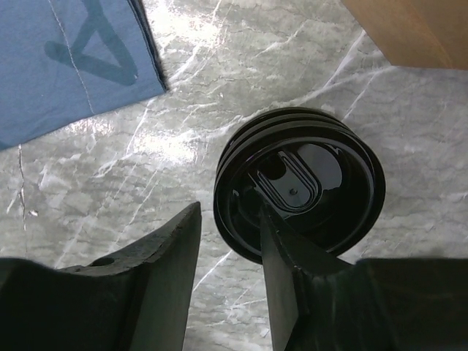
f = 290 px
Are the gripper fingertips closer than 0.075m to the black lid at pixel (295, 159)? Return a boolean.
true
